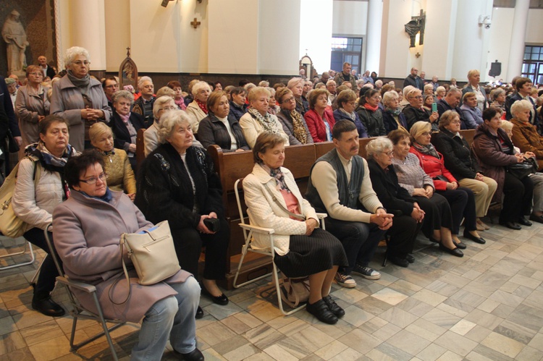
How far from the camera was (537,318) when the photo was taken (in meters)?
3.46

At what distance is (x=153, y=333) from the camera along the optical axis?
2348 millimetres

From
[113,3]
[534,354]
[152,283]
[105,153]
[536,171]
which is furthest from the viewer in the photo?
[113,3]

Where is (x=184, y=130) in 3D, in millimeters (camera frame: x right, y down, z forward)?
(-625, -361, 3277)

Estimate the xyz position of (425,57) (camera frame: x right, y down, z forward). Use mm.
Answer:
(5161, -4129, 15211)

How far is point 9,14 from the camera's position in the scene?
10148mm

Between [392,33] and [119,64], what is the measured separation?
9.42 meters

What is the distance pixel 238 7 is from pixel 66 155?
7229 millimetres

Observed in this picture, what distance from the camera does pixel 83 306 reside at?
2.53 metres

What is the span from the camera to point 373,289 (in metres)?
3.84

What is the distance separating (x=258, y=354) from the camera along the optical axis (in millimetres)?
2830

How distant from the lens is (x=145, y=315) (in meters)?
2.35

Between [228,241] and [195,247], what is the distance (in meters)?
0.35

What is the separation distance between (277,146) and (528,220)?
4.36 metres

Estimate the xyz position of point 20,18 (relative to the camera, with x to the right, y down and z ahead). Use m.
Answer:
(-5.66, -3.66, 10.23)

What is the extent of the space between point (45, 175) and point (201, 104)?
2.36 meters

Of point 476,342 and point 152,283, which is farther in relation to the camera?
point 476,342

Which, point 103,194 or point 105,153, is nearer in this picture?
point 103,194

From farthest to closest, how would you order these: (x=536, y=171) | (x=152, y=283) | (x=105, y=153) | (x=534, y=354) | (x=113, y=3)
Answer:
(x=113, y=3) → (x=536, y=171) → (x=105, y=153) → (x=534, y=354) → (x=152, y=283)

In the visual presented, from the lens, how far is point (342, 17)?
21.3 metres

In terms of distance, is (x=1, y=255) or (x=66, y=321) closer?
(x=66, y=321)

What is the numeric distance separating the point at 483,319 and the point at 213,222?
2144mm

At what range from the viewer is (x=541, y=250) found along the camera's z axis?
4.93 meters
